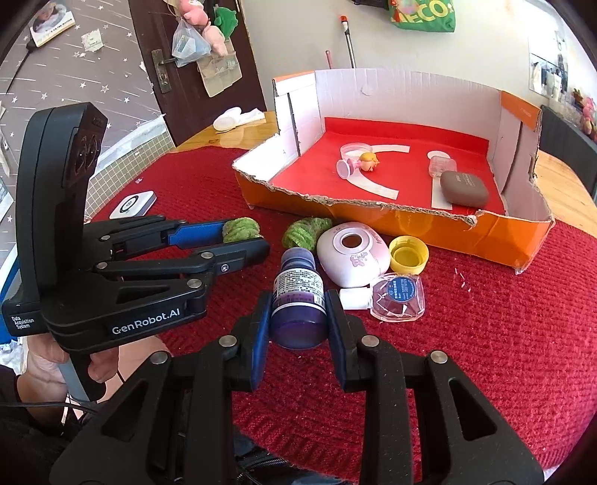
Please tell me the depth of the labelled purple bottle seen at (299,299) as seen from the camera. A rough figure will do. Answer: 10 cm from the camera.
Is the labelled purple bottle seen at (299,299) more than 4 cm in width? Answer: nope
